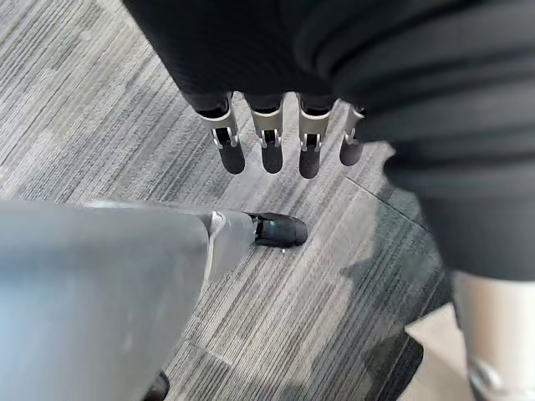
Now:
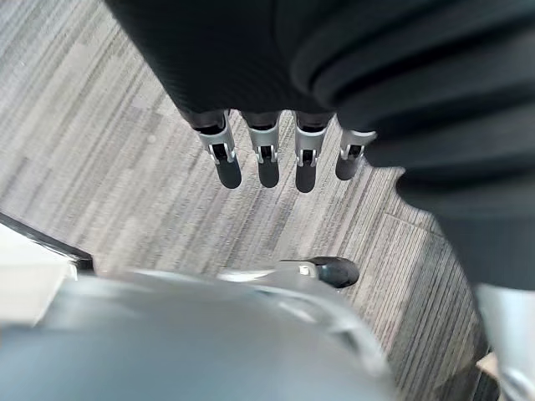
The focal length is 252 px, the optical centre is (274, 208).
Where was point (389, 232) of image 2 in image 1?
[346, 198]
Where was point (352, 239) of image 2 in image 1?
[307, 199]
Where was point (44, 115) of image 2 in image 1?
out of view
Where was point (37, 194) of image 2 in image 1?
out of view
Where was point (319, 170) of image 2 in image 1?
[285, 118]
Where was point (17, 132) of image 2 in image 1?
out of view
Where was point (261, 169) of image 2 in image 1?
moved
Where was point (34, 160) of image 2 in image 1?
out of view
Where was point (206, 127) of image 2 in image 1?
on the gripper
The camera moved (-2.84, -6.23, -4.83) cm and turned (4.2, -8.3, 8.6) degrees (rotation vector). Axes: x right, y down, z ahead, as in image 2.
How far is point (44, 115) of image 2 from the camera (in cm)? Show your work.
Match in image 1: out of view, so can't triangulate
Depth ~ 54.8 cm
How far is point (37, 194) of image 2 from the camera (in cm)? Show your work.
Match in image 1: out of view, so can't triangulate
Depth ~ 53.4 cm
